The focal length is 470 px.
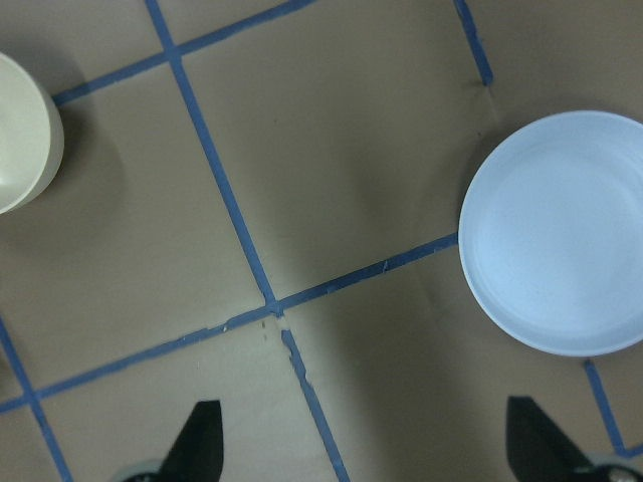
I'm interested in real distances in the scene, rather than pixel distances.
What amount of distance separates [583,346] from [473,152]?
187 mm

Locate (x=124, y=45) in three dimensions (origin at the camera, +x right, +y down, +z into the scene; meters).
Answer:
(-0.173, -0.171, 0.403)

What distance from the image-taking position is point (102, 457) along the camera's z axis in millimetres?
427

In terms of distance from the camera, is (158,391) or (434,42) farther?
(158,391)

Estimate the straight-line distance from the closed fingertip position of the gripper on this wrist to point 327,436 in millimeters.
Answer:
286

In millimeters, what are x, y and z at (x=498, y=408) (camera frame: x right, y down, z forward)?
(156, 147, 415)

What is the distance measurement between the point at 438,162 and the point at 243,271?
0.195 m

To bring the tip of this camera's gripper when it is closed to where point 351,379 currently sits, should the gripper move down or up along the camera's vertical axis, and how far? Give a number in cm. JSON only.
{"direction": "down", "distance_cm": 6.4}

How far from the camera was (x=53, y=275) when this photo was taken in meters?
0.416

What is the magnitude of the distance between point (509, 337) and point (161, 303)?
0.311m

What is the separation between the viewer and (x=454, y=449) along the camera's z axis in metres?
0.419

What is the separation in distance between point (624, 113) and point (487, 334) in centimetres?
22.2

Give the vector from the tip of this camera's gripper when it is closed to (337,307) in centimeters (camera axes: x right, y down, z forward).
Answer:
(-0.1, 0.0, 25.2)

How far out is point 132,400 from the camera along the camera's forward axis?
0.423 m

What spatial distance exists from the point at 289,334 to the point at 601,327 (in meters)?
0.268

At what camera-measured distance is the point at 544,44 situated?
393mm

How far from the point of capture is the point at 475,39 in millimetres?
394

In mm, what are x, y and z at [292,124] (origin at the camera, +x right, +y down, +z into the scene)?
(-27, -103, 402)

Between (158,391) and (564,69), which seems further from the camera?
(158,391)

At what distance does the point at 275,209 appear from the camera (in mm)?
408

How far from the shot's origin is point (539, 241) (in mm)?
400

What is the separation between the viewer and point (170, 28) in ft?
1.316

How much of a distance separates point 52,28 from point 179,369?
1.046 feet

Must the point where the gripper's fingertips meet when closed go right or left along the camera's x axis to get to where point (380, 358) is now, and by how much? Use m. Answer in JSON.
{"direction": "right", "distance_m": 0.037}
